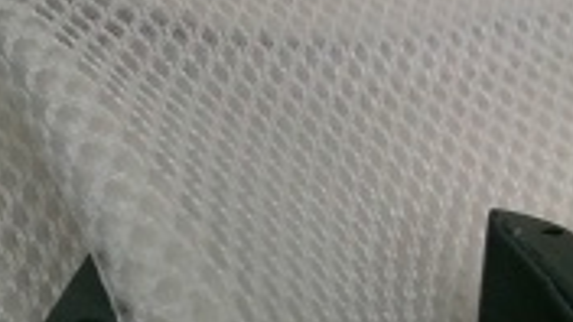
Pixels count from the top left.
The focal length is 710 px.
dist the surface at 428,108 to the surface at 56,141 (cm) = 6.3
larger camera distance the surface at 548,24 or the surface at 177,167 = surface at 548,24
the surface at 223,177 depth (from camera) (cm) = 10.4
